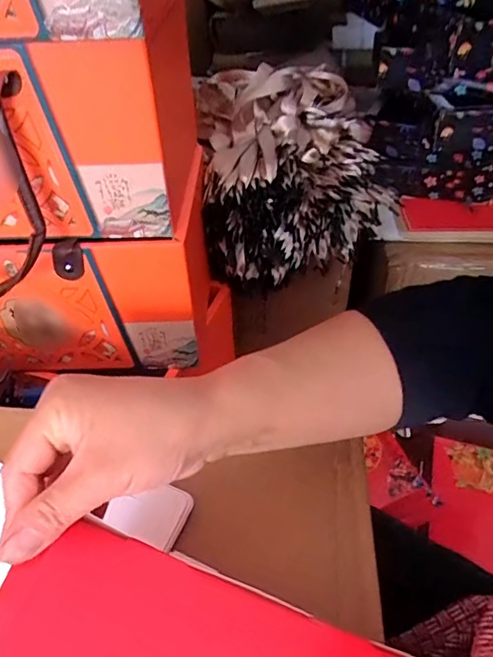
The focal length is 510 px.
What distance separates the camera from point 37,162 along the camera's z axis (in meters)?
0.461

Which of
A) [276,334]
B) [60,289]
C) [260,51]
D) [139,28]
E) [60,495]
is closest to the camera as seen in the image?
[60,495]

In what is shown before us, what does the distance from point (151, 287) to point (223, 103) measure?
0.346 meters

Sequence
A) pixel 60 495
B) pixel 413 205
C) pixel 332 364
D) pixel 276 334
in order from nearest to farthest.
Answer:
pixel 60 495 → pixel 332 364 → pixel 413 205 → pixel 276 334

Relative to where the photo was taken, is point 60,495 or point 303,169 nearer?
point 60,495

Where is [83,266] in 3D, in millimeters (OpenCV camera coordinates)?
(-167, -64, 522)

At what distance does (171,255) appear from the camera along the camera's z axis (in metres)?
0.522

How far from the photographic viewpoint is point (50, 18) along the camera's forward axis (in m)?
0.372

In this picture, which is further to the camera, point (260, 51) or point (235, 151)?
point (260, 51)

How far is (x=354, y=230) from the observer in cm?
70.8

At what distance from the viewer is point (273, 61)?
4.248ft

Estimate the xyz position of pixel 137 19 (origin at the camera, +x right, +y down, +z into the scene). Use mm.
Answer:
(-79, -223, 368)

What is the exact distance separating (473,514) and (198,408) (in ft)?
2.761

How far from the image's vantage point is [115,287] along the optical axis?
1.775 ft

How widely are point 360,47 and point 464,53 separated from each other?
0.606m

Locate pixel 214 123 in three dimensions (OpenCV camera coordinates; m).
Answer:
(-0.046, -0.293, 0.728)

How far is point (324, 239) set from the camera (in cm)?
67.9

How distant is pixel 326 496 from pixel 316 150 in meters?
0.443

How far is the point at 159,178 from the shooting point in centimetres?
46.9

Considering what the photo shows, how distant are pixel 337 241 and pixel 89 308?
33.7 cm

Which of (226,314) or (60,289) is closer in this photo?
(60,289)

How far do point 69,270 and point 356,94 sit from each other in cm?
106.0

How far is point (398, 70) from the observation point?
0.751 meters
